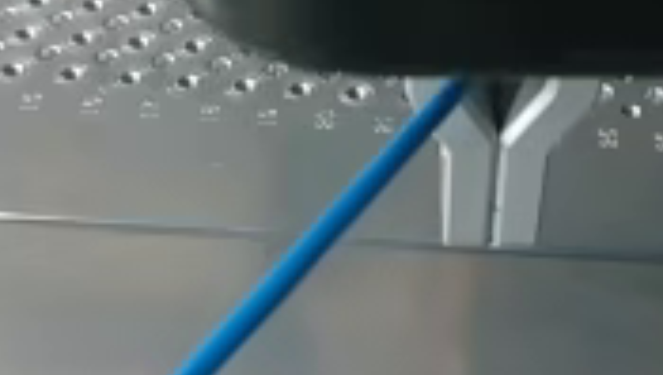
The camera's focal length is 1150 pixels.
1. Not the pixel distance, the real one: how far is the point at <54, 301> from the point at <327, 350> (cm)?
The distance is about 8.0 cm.
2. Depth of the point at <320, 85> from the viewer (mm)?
The depth is 412 mm.
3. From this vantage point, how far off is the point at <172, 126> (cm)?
Around 39.2 cm.
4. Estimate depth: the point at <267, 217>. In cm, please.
36.5 cm or so.
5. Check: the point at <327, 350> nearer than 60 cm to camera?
Yes.
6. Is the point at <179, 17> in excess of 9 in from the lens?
Yes.
